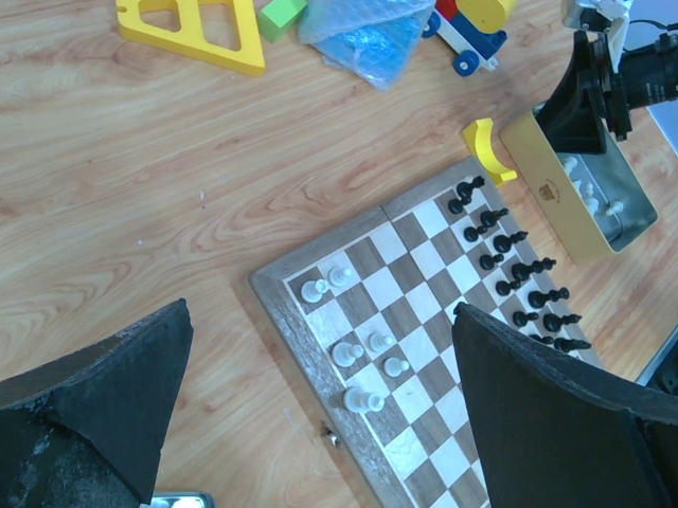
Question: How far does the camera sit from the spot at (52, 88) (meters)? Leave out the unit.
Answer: 0.359

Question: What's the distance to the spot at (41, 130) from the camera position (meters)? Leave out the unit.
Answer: 0.347

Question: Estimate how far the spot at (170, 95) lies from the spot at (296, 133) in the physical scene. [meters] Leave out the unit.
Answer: 0.118

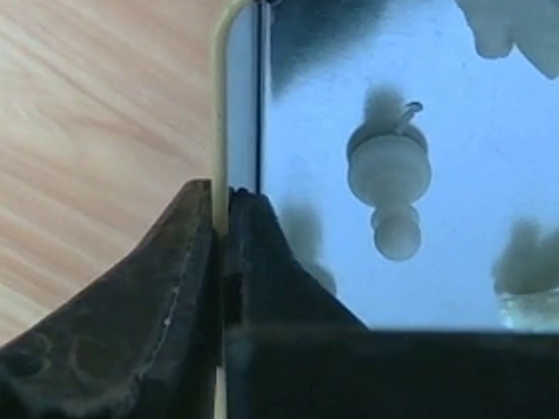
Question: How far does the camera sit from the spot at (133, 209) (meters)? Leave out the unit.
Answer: 0.224

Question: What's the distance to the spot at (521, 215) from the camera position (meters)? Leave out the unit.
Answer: 0.180

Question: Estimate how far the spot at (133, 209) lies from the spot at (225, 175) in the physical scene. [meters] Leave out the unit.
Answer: 0.105

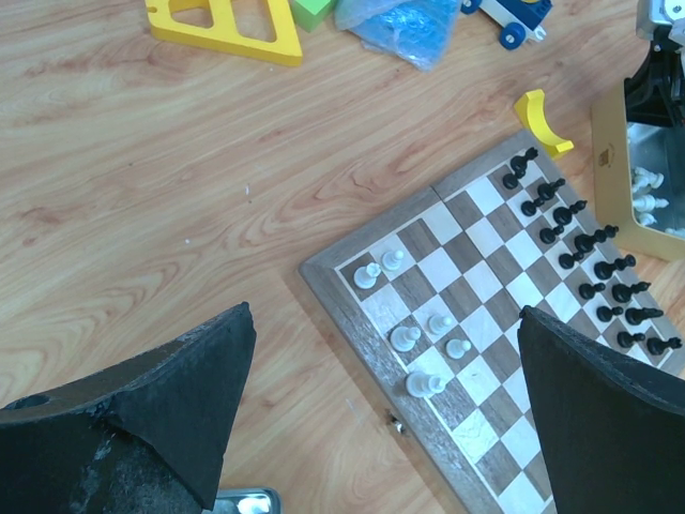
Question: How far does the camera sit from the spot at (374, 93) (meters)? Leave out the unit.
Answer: 0.459

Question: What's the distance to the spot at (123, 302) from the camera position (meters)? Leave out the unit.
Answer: 0.349

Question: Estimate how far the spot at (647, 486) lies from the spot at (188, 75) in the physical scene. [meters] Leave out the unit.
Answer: 0.437

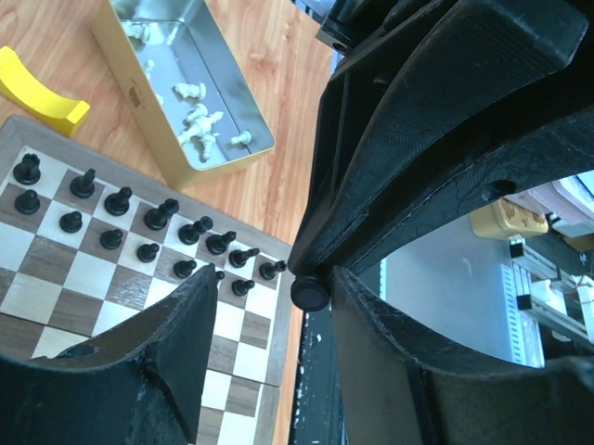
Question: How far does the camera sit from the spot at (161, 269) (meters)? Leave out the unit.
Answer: 0.334

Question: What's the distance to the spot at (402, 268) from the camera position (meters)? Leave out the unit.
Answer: 0.585

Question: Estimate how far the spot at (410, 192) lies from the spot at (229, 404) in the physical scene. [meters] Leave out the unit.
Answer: 0.280

